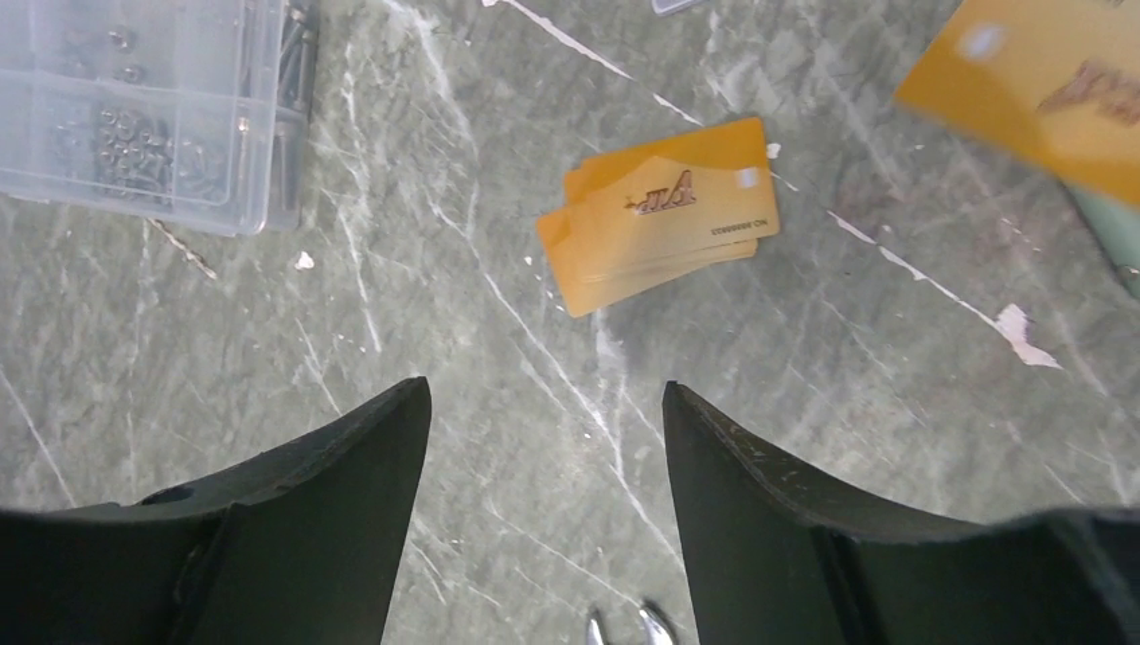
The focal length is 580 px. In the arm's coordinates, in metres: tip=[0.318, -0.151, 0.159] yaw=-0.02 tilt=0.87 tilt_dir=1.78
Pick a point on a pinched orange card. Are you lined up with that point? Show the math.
Pinched orange card: at (1027, 70)
Going straight down, the gripper lands at: (634, 347)
Gap right in the picture ≈ 0.123 m
Gap up in the picture ≈ 0.087 m
Picture right, in the arm's axes = (cos(yaw), sin(yaw)) = (cos(-0.02), sin(-0.02)) = (1.000, -0.020)
Picture up, in the arm's axes = (-sin(yaw), cos(yaw)) = (0.020, 1.000)
Move = gap right · picture right + gap up · picture up = 0.123 · (1.000, -0.020) + 0.087 · (0.020, 1.000) = (0.125, 0.085) m
New position = tip + move = (0.318, -0.151) + (0.125, 0.085) = (0.443, -0.066) m
Length of the move = √(0.125² + 0.085²) = 0.151 m
Lined up (within 0.02 m)? 0.151 ≥ 0.02, so no
